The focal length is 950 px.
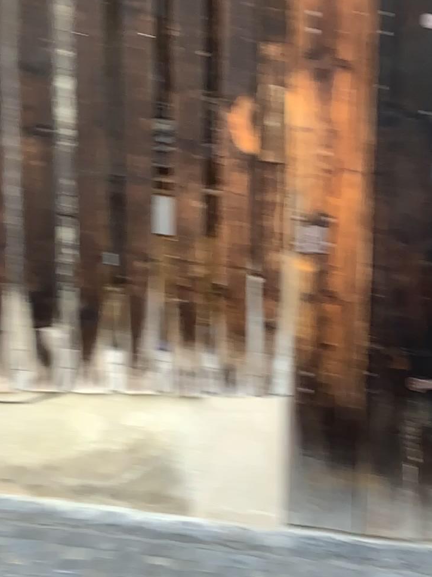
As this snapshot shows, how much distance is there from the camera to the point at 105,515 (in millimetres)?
3832

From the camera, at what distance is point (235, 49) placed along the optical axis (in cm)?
357

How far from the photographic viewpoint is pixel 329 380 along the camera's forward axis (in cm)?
373

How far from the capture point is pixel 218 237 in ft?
12.1

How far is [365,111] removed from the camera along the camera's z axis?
3548mm

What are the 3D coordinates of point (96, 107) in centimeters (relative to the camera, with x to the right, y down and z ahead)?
(-45, -69, 366)

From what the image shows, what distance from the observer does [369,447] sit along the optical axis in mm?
3757

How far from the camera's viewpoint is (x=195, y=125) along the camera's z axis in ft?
11.9

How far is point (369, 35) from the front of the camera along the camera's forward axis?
138 inches

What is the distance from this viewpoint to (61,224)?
3.75 metres

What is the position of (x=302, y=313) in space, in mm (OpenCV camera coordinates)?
(339, 97, 3703)

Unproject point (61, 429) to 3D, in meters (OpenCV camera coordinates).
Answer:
(-0.62, 0.56, 3.88)
